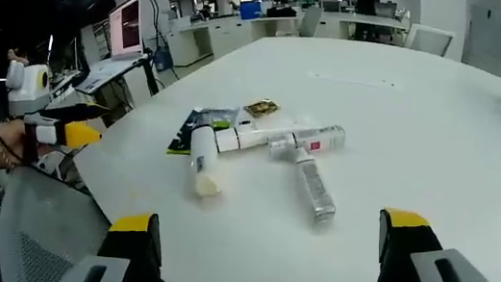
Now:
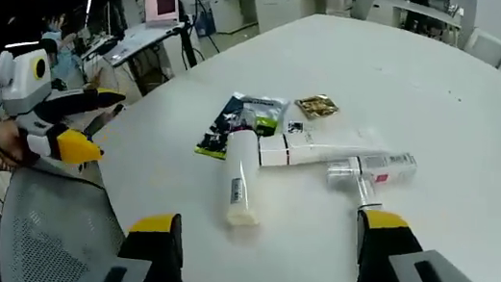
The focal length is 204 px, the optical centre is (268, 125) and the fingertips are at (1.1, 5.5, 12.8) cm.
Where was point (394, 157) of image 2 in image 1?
[323, 129]
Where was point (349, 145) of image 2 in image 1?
[287, 128]
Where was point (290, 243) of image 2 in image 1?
[247, 202]
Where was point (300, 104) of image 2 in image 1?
[248, 108]
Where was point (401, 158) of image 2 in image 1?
[329, 128]
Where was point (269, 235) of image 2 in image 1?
[230, 199]
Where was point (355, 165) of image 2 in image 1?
[290, 138]
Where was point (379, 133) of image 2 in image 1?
[314, 119]
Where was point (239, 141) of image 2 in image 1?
[200, 134]
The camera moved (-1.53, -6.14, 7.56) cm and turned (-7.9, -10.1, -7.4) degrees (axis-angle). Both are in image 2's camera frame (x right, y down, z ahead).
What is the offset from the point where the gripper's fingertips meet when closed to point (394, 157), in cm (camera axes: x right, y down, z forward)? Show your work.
Same point in image 1: (323, 129)
Lens distortion: too large to triangulate
Estimated depth ≈ 21.7 cm
Right of the camera ≈ 15.7 cm
Down from the camera ≈ 3.9 cm
Offset = (right, down, depth) − fingertips = (15.7, 3.9, 21.7) − (1.1, 5.5, 12.8) = (14.6, -1.6, 8.9) cm
If I closed now, would that point be between the fingertips? no
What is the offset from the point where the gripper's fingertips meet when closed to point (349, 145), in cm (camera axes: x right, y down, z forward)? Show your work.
Same point in image 1: (287, 128)
Lens distortion: small
Corrected for the turn = (287, 128) rotated by (7.9, 10.1, 7.4) degrees = (326, 104)
Parallax in y = 104 − 145 = -41 px
Pixels from centre = 104 − 125 = -21 px
Depth = (focal length × move down − pixels from centre × move ahead) / parallax = (204 × (-6.14) − (-21) × 7.56) / (-41) = (-1252.56 − (-158.76)) / (-41) = -1093.8 / (-41) = 26.7 cm
Right of the camera ≈ 11.2 cm
Down from the camera ≈ 2.8 cm
Offset = (right, down, depth) − fingertips = (11.2, 2.8, 26.7) − (1.1, 5.5, 12.8) = (10.1, -2.7, 13.9) cm
If I closed now, would that point be between the fingertips? no
